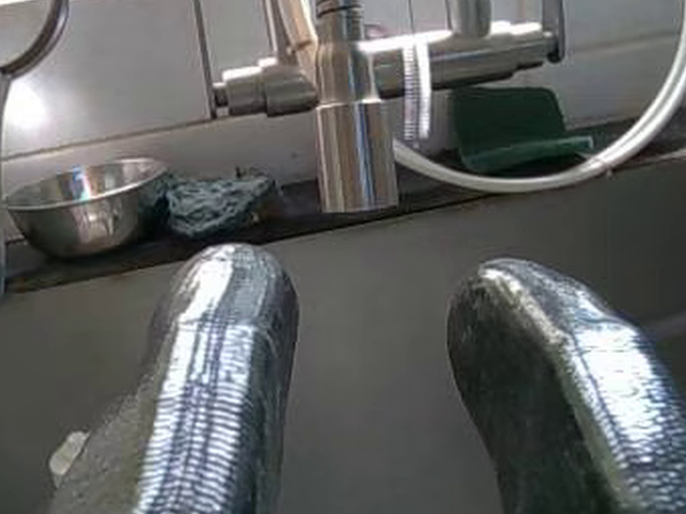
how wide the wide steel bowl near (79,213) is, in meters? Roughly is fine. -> To fit around the wide steel bowl near (79,213), the fingers should spread 0.07 m.
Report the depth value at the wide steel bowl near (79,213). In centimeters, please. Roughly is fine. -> The estimated depth of the wide steel bowl near (79,213) from the camera is 41 cm.
